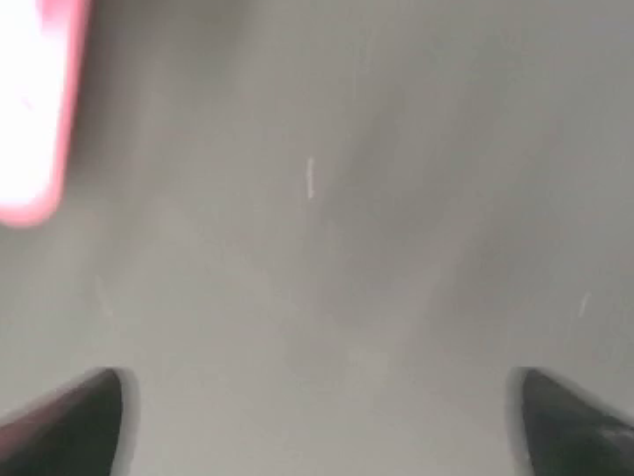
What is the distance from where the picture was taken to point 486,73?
22.0 cm

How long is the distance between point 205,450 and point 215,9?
16.1cm

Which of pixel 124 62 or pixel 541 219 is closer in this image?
pixel 541 219

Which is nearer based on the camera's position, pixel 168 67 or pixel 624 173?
pixel 624 173

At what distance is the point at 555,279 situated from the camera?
0.735 ft

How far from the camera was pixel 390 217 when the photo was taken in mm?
234

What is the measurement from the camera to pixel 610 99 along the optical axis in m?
0.212

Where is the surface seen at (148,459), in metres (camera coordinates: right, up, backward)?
(-0.067, -0.088, -0.271)

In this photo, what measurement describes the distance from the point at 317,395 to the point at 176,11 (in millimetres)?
143

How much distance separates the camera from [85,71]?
251mm

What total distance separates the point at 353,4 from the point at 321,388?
13.2 centimetres

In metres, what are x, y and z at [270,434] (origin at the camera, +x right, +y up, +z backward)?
(-0.018, -0.074, -0.256)

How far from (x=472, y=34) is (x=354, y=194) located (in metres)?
0.063

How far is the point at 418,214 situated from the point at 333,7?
2.84 inches

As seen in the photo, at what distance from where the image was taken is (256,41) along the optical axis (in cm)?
23.6

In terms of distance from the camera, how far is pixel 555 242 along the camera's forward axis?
0.222 m

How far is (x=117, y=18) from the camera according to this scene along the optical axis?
246mm

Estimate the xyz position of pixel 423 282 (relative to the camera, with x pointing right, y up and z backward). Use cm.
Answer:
(3.6, -1.6, -23.5)

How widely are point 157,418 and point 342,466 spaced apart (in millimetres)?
75

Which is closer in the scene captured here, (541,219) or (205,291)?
(541,219)

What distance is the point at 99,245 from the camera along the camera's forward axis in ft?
0.856
